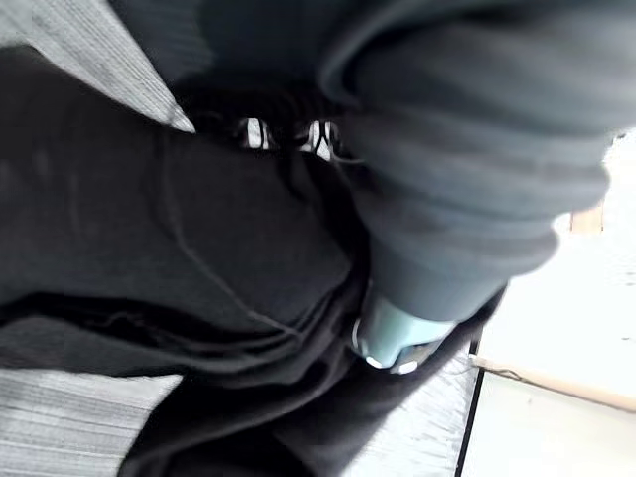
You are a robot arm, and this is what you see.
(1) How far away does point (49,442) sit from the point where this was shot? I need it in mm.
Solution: 503 millimetres
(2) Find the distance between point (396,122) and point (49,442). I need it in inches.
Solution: 29.3 inches
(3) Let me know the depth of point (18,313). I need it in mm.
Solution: 99 millimetres
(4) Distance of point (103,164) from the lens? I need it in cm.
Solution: 9.8 centimetres
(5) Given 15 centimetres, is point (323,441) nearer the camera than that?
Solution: Yes
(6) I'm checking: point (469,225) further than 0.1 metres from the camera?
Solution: No
